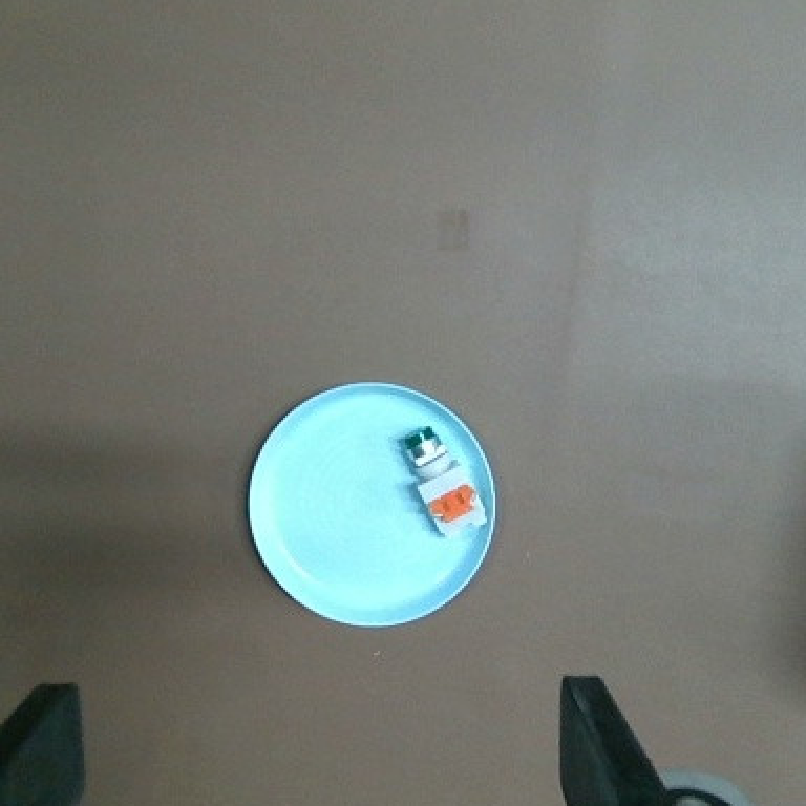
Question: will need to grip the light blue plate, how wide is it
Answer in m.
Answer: 0.185 metres.

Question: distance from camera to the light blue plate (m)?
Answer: 0.623 metres.

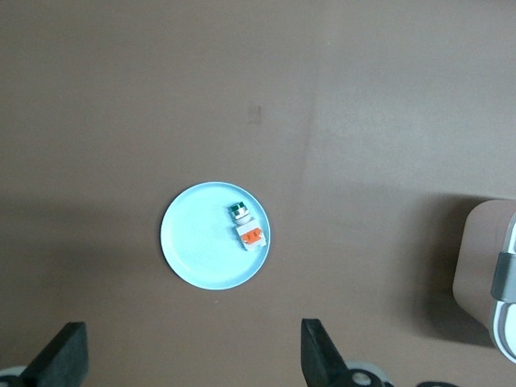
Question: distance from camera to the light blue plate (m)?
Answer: 0.628 metres.

